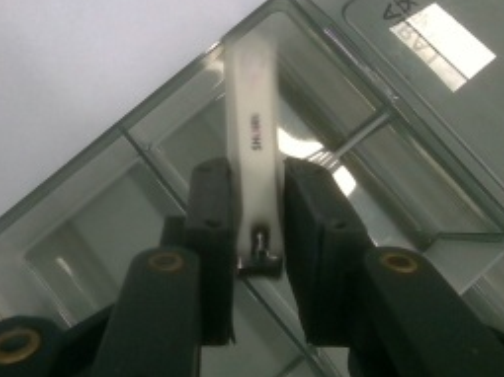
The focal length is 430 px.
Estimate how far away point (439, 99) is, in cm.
16.0
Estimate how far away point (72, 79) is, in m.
0.173
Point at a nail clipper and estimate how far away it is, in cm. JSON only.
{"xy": [253, 150], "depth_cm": 8.5}
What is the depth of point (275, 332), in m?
0.156
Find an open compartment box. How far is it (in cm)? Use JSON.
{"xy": [95, 214], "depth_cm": 16.3}
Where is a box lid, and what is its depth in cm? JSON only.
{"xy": [491, 75], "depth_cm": 16.2}
